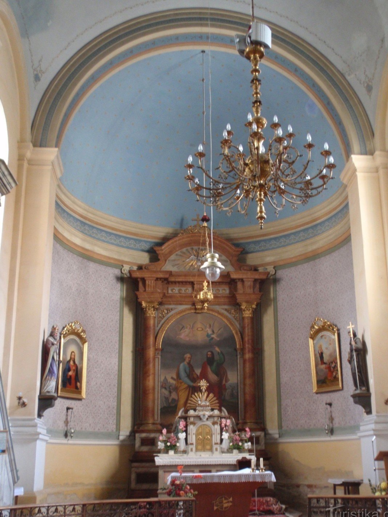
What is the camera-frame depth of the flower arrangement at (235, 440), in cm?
1169.5
